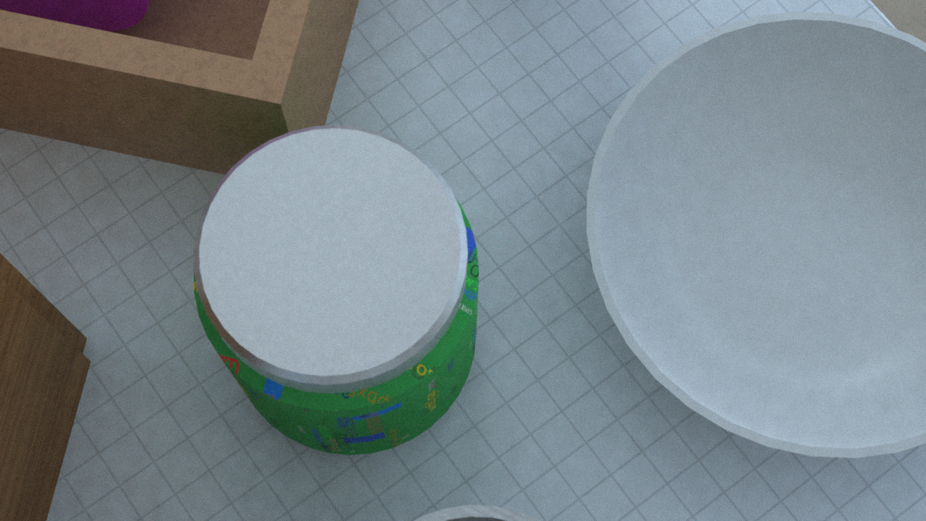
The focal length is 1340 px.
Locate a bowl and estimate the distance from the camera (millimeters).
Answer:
(775, 231), 479 millimeters

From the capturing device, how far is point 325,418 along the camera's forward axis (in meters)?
0.395

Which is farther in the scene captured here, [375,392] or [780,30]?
[780,30]

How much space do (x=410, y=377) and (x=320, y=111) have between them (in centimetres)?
13.6

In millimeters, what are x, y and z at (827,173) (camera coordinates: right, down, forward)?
(132, -32, 485)

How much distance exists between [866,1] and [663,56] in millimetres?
82

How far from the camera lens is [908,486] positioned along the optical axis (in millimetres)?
454

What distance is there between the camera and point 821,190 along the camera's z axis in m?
0.484

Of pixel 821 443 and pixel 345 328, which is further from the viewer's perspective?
pixel 821 443

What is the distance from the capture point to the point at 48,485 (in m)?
0.446

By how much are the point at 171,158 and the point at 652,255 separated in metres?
0.176

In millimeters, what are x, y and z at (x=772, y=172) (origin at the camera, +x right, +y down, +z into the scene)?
(112, -32, 486)

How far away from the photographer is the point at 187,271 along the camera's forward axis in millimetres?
478

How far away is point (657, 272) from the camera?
1.534 feet

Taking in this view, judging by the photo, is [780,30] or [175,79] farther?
[780,30]

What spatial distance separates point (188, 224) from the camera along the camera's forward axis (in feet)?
1.585

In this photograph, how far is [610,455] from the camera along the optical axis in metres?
0.457
